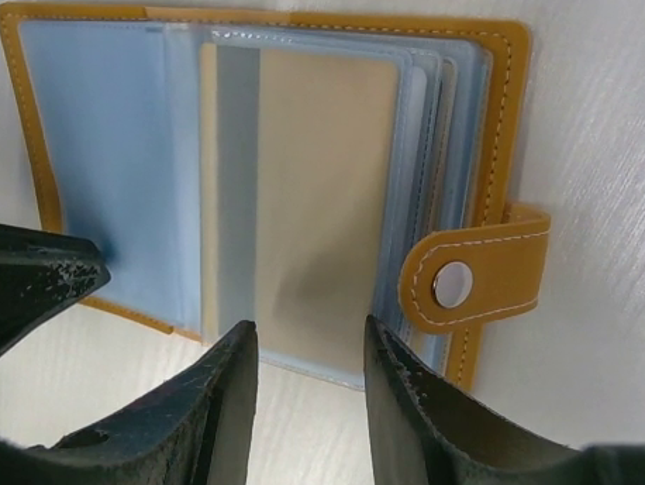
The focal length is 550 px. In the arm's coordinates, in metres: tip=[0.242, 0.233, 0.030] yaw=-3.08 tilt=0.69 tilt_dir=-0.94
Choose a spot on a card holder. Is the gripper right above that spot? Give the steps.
Card holder: at (123, 97)
Spot straight below the gripper: (321, 322)
Error right in the image ≈ -0.064 m
Error up in the image ≈ 0.060 m
Image right, in the arm's axes = (cos(yaw), sin(yaw)) = (cos(-3.08), sin(-3.08)) = (-0.998, -0.062)
Image up, in the arm's axes = (-sin(yaw), cos(yaw)) = (0.062, -0.998)
Move = error right × image right + error up × image up = -0.064 × (-0.998, -0.062) + 0.060 × (0.062, -0.998) = (0.068, -0.056) m
Goal = tip + move = (0.242, 0.233) + (0.068, -0.056) = (0.310, 0.177) m
Distance to move = √(0.068² + (-0.056)²) = 0.088 m
Lined up (within 0.02 m)? 0.088 ≥ 0.02, so no
